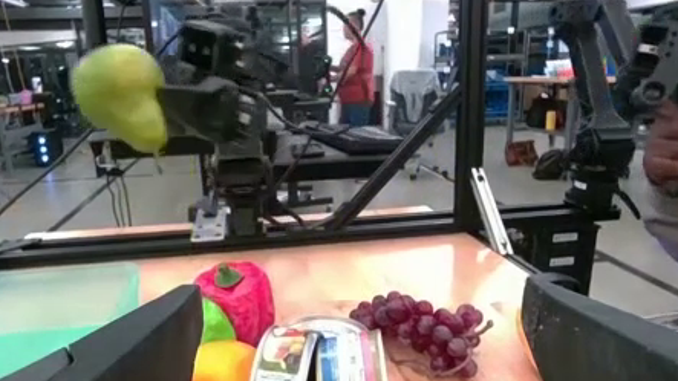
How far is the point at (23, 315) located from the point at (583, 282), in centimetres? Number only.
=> 85.4
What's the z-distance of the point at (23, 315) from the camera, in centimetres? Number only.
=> 51.4
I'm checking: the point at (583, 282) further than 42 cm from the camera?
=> Yep.
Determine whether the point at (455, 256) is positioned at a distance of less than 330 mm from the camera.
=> Nope.
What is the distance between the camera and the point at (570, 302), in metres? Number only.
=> 0.093
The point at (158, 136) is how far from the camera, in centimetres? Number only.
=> 40.6
